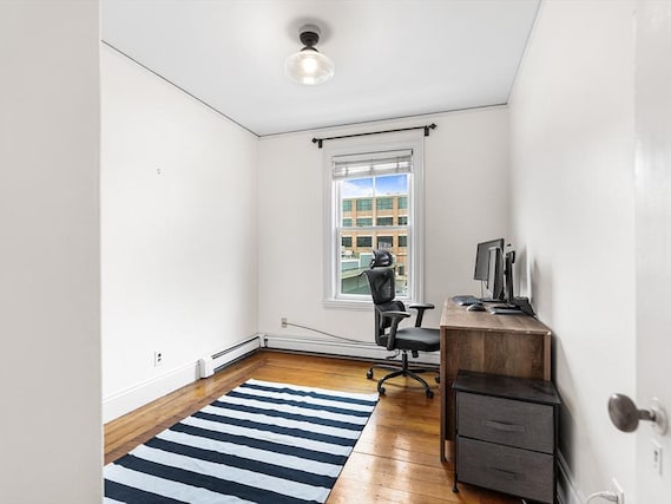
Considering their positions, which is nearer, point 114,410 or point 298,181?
point 114,410

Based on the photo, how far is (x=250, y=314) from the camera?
4150 mm

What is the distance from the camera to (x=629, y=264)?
3.35 feet

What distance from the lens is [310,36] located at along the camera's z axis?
89.4 inches

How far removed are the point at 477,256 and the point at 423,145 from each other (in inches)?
52.8

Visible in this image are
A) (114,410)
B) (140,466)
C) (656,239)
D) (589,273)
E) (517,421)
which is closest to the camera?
(656,239)

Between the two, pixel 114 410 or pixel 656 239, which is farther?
pixel 114 410

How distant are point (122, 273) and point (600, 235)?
287 cm

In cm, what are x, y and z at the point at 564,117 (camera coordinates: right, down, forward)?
(110, -65, 163)

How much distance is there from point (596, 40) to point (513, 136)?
2026 millimetres

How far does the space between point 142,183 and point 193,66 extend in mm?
1025

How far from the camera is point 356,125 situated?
3924 mm

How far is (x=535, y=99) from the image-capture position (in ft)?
7.20

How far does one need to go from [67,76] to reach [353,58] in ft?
7.90

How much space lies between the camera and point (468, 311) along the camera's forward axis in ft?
7.85

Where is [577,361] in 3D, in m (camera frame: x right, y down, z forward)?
(1.04, 0.47, 1.46)

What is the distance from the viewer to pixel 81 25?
59 centimetres

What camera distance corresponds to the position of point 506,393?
1667mm

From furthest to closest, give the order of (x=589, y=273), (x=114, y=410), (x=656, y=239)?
(x=114, y=410) → (x=589, y=273) → (x=656, y=239)

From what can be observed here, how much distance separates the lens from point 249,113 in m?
3.64

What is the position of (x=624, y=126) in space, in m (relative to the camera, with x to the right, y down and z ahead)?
(0.89, -0.38, 1.04)

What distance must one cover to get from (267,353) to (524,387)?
9.98 feet

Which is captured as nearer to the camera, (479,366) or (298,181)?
(479,366)
